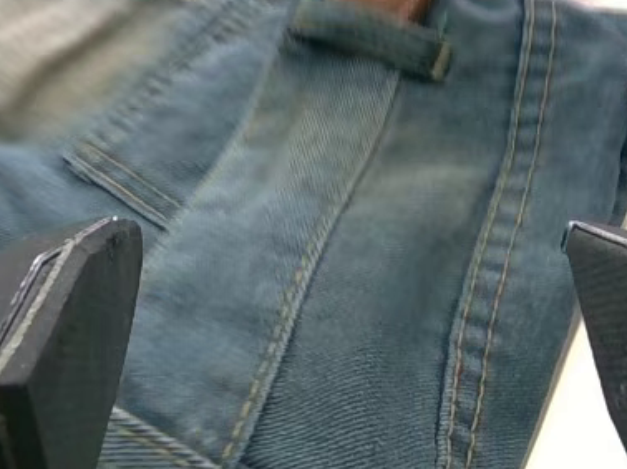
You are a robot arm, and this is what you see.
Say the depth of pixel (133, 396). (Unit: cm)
18.2 cm
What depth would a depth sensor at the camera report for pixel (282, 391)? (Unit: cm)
18.2 cm
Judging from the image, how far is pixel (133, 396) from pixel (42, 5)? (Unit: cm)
21.1 cm
